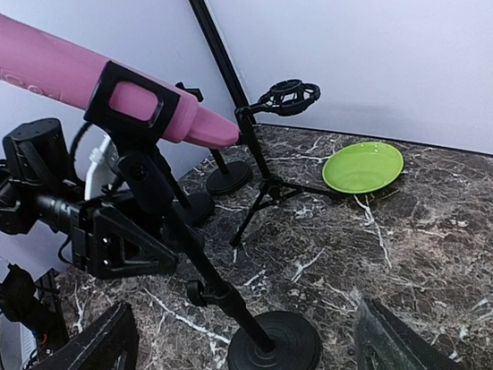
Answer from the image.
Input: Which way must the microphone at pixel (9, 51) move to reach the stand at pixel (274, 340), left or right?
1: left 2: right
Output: 2
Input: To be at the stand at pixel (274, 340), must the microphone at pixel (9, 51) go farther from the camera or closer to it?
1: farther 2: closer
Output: 1
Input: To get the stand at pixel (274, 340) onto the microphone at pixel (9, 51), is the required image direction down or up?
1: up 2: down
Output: 1
